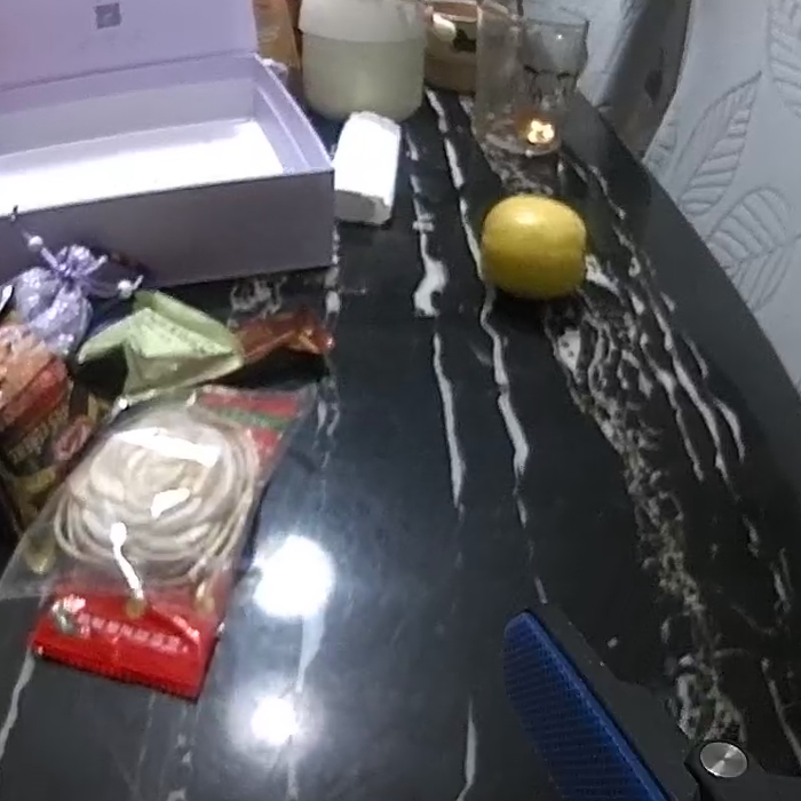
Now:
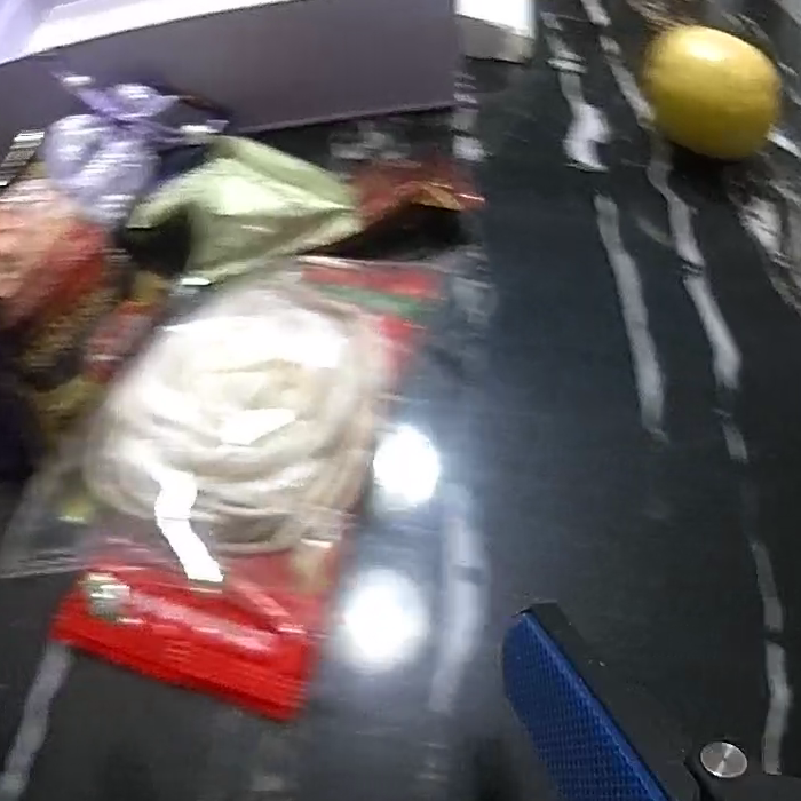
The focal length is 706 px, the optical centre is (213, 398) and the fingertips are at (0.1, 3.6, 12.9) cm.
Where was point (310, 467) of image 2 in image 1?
[206, 528]
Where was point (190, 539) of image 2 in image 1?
[125, 576]
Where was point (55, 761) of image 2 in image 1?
[25, 736]
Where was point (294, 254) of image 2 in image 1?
[195, 385]
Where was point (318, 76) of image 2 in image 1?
[221, 241]
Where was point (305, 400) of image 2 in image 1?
[202, 484]
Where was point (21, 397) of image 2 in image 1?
[6, 480]
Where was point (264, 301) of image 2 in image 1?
[173, 418]
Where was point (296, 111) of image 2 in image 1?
[204, 269]
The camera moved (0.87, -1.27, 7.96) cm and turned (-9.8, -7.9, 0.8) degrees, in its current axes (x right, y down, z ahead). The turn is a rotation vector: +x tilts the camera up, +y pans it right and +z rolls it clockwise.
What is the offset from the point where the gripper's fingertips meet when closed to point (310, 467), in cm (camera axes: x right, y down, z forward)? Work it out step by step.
In image 1: (206, 528)
Lens distortion: small
Corrected for the turn = (206, 528) rotated by (9.8, 7.9, -0.8) degrees = (304, 406)
Shift in y = 406 - 467 = -61 px
Pixels from centre = 406 - 398 = 8 px
Depth = (focal length * move down - pixels from centre * move ahead) / shift = (706 * (-1.27) - 8 * 7.96) / (-61) = (-896.62 - 63.68) / (-61) = -960.3 / (-61) = 15.7 cm
Right of the camera = (x - centre x) * depth / focal length = (310 - 213) * 15.7 / 706 = 2.2 cm
Down from the camera = (y - centre y) * depth / focal length = (467 - 398) * 15.7 / 706 = 1.5 cm
From the fingertips = (right, down, depth) - fingertips = (2.2, 1.5, 15.7) - (0.1, 3.6, 12.9) = (2.1, -2.1, 2.8) cm
Between the fingers? no
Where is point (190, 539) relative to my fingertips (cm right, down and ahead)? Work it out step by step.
In image 1: (125, 576)
Lens distortion: small
Corrected for the turn = (125, 576) rotated by (9.8, 7.9, -0.8) degrees = (226, 451)
Shift in y = 451 - 539 = -88 px
Pixels from centre = 451 - 398 = 53 px
Depth = (focal length * move down - pixels from centre * move ahead) / shift = (706 * (-1.27) - 53 * 7.96) / (-88) = (-896.62 - 421.88) / (-88) = -1318.5 / (-88) = 15.0 cm
Right of the camera = (x - centre x) * depth / focal length = (190 - 213) * 15.0 / 706 = -0.5 cm
Down from the camera = (y - centre y) * depth / focal length = (539 - 398) * 15.0 / 706 = 3.0 cm
From the fingertips = (right, down, depth) - fingertips = (-0.5, 3.0, 15.0) - (0.1, 3.6, 12.9) = (-0.6, -0.6, 2.1) cm
Between the fingers? no
